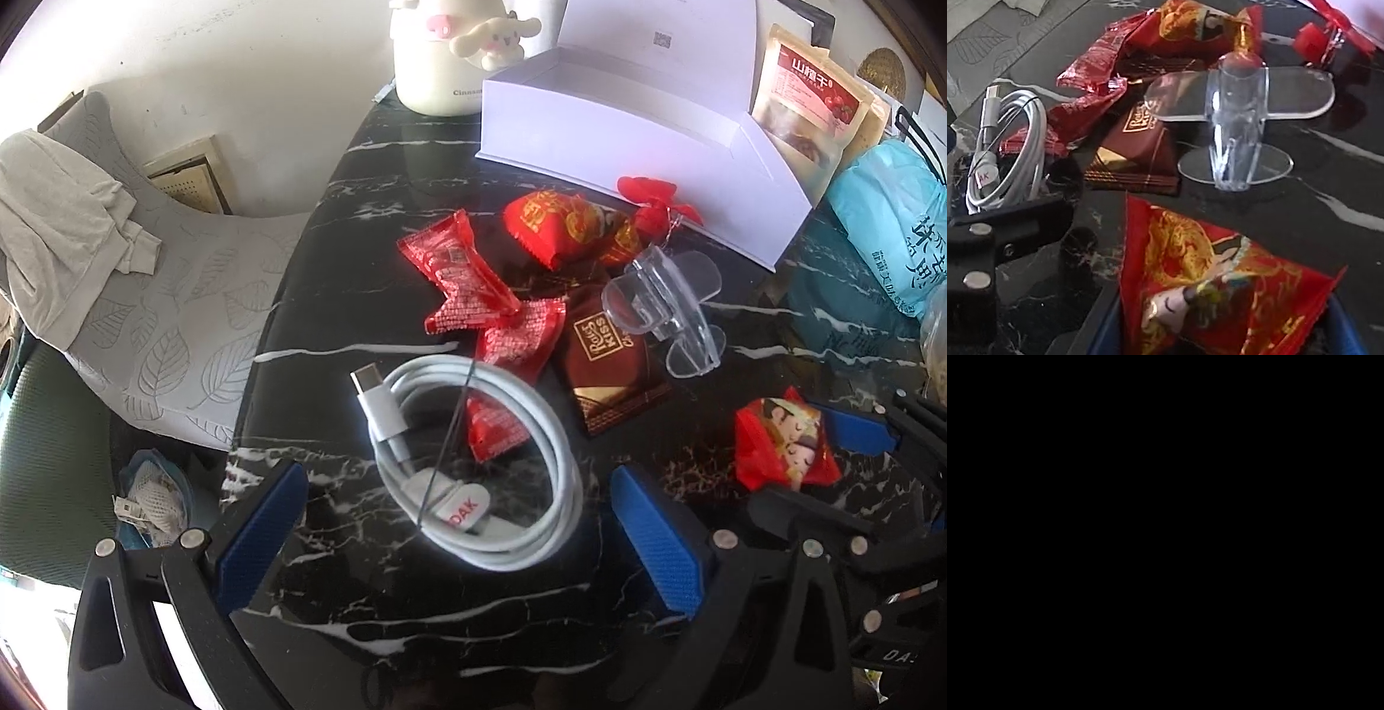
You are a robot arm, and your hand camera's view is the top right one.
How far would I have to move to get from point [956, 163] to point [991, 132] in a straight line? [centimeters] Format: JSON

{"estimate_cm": 4.0}

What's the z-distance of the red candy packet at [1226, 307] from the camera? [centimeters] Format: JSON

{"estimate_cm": 10.1}

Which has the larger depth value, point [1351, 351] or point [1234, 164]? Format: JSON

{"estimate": "point [1234, 164]"}

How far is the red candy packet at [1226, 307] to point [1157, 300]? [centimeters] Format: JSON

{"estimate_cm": 1.8}

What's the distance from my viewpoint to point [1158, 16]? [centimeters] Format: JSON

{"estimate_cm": 18.7}

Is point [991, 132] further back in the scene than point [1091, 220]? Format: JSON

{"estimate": true}

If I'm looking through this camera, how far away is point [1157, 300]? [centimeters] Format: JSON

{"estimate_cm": 10.7}

